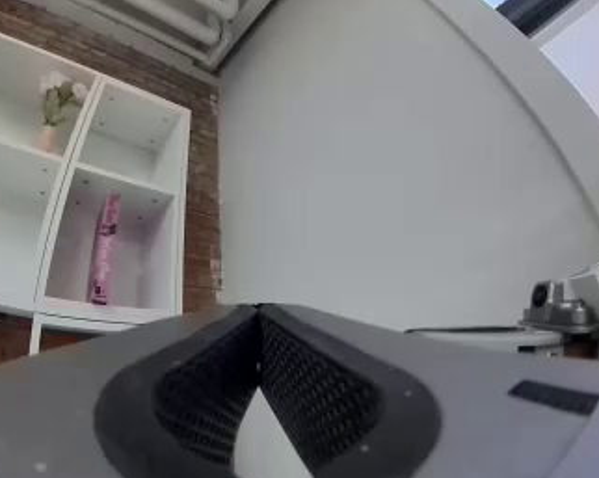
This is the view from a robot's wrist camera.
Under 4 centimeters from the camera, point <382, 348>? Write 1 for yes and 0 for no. 0
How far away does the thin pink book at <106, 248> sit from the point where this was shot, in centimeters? about 51.6 centimeters
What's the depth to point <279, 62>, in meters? about 1.051 meters
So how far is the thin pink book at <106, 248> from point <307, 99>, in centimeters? about 77.5 centimeters
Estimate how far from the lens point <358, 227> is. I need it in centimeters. about 70.0 centimeters
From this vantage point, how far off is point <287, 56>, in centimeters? about 102.4 centimeters
